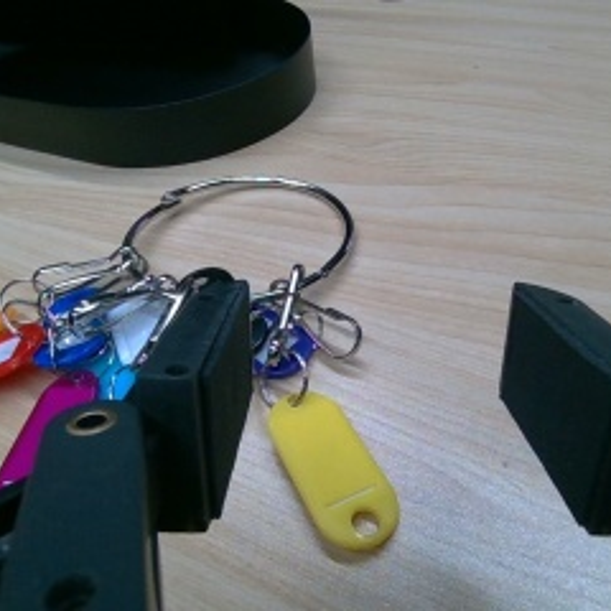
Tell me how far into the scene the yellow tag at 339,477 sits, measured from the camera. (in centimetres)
13.9cm

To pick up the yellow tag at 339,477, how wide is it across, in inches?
0.8in

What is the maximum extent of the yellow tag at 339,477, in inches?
1.7in

